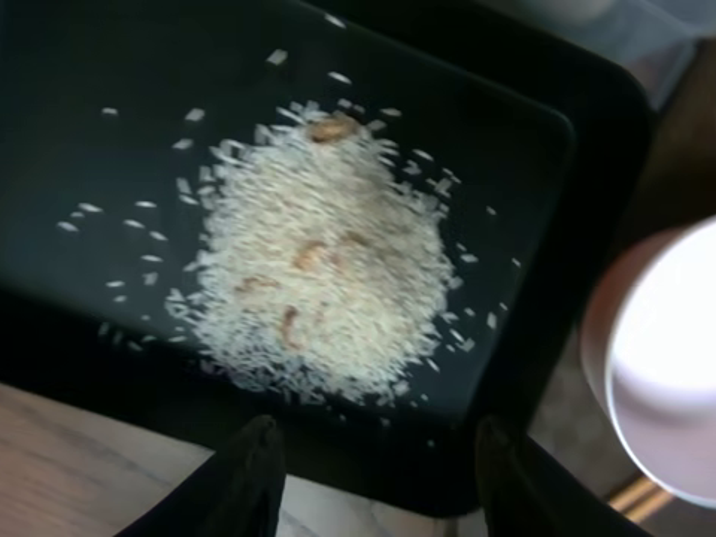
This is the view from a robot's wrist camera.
the shallow black tray at 45,120 depth from viewpoint	204 mm.
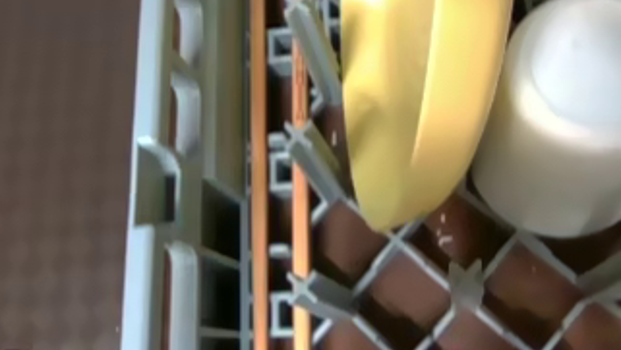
point 345,169 depth from viewpoint	303 mm.
